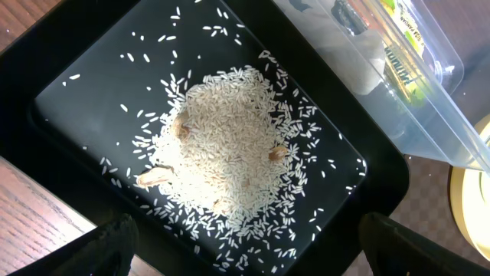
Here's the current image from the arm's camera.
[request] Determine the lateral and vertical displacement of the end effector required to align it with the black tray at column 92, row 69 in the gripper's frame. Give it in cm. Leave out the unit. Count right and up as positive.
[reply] [-11.3, 3.8]
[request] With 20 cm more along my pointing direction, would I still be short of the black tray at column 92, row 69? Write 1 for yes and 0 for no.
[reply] 0
